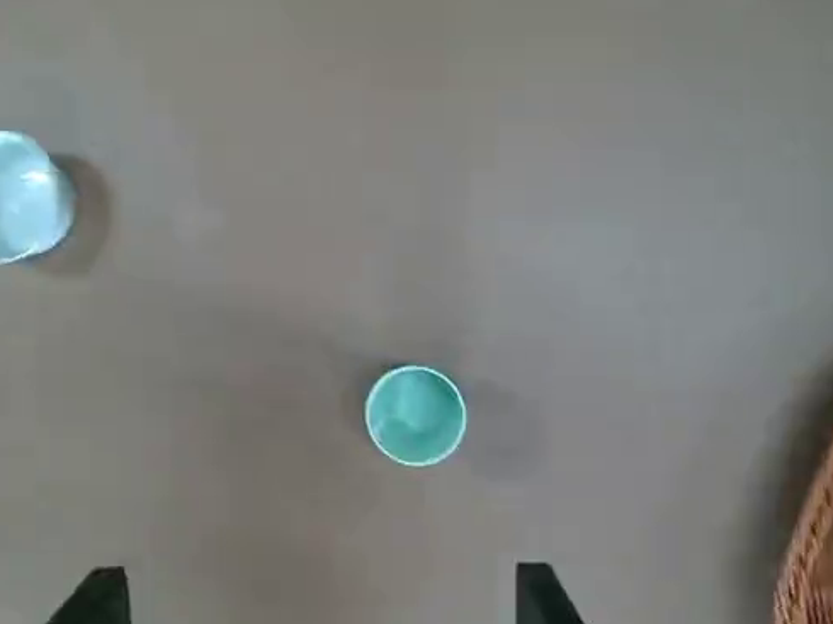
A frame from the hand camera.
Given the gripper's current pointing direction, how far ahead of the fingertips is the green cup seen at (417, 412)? Roughly 41.4 cm.
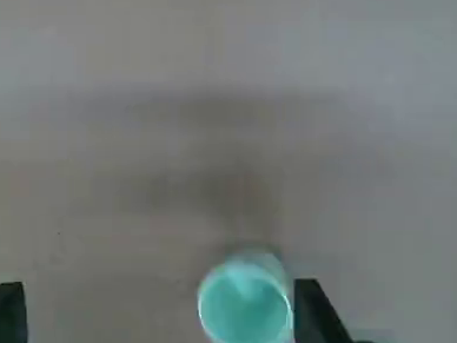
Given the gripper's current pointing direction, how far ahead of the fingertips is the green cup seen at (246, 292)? Roughly 27.3 cm.
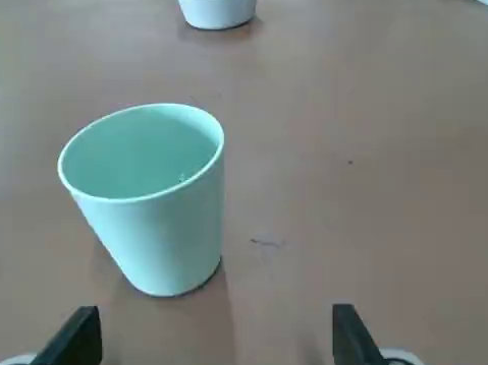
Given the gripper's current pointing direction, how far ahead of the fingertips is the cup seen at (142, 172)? Roughly 7.2 cm.
